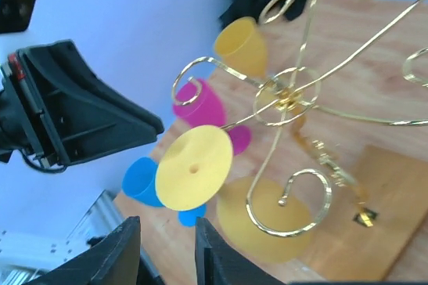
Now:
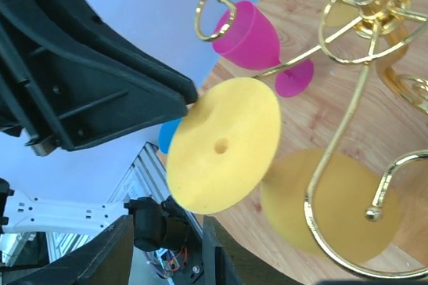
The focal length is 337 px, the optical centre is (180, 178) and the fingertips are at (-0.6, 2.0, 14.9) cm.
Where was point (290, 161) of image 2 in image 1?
[238, 183]
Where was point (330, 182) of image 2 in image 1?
[262, 197]
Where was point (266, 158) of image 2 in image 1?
[222, 175]
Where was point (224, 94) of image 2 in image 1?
[195, 135]
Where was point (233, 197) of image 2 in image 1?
[202, 198]
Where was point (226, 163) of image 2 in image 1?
[196, 178]
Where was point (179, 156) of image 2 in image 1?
[164, 173]
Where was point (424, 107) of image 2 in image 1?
[321, 160]
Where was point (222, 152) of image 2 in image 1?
[194, 172]
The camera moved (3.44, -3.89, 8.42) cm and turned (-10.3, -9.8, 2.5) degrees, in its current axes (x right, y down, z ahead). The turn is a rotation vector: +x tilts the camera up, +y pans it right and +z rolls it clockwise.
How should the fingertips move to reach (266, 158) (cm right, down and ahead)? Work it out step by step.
Same point in image 1: (222, 175)
Lens distortion: small
Without the rotation = (222, 175) rotated by (10.3, 9.8, -2.5) degrees = (282, 109)
Parallax in y = 109 - 158 = -49 px
Pixels from centre = 109 - 178 = -69 px
Depth = (focal length * move down - pixels from centre * move ahead) / parallax = (337 * (-3.89) - (-69) * 8.42) / (-49) = (-1310.93 - (-580.98)) / (-49) = -729.95 / (-49) = 14.9 cm
Right of the camera = (x - centre x) * depth / focal length = (266 - 180) * 14.9 / 337 = 3.8 cm
Down from the camera = (y - centre y) * depth / focal length = (158 - 178) * 14.9 / 337 = -0.9 cm
Offset = (right, down, depth) - fingertips = (3.8, -0.9, 14.9) - (-0.6, 2.0, 14.9) = (4.4, -2.9, 0.0) cm
Would the fingertips close on that exact spot? no
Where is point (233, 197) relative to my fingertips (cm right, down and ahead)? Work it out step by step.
Same point in image 1: (202, 198)
Lens distortion: small
Without the rotation = (202, 198) rotated by (10.3, 9.8, -2.5) degrees = (261, 134)
Parallax in y = 134 - 197 = -63 px
Pixels from centre = 134 - 178 = -44 px
Depth = (focal length * move down - pixels from centre * move ahead) / parallax = (337 * (-3.89) - (-44) * 8.42) / (-63) = (-1310.93 - (-370.48)) / (-63) = -940.45 / (-63) = 14.9 cm
Right of the camera = (x - centre x) * depth / focal length = (233 - 180) * 14.9 / 337 = 2.3 cm
Down from the camera = (y - centre y) * depth / focal length = (197 - 178) * 14.9 / 337 = 0.8 cm
Offset = (right, down, depth) - fingertips = (2.3, 0.8, 14.9) - (-0.6, 2.0, 14.9) = (2.9, -1.2, 0.0) cm
Would the fingertips close on that exact spot? maybe
